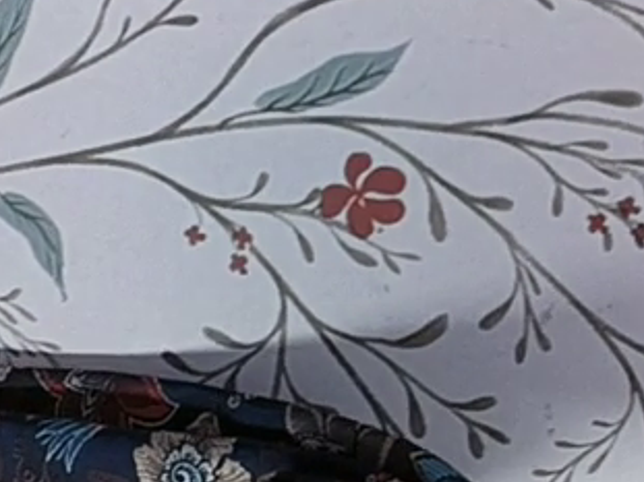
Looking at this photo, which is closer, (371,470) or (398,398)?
(371,470)

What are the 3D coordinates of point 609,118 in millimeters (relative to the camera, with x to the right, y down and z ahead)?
(51, -23, 119)

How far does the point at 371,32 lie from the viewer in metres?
0.13

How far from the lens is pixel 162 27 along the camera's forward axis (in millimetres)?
136

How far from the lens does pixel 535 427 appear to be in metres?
0.13

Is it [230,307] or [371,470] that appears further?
[230,307]

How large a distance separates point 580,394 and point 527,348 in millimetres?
14

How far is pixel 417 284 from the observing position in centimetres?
13.1

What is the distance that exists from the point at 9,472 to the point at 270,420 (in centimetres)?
6.3

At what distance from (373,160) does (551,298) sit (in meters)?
0.04

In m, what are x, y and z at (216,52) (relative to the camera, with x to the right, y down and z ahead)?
(-0.021, -0.036, 0.134)

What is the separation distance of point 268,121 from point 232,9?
2.3cm

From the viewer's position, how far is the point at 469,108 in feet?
0.41

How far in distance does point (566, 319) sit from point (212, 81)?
0.268ft

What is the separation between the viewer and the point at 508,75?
123 millimetres

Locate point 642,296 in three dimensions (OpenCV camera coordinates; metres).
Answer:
(0.060, 0.010, 0.122)

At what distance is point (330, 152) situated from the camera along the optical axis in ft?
0.43

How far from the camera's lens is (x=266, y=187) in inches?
5.32

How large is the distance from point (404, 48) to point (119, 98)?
0.06 metres

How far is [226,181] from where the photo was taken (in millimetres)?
137
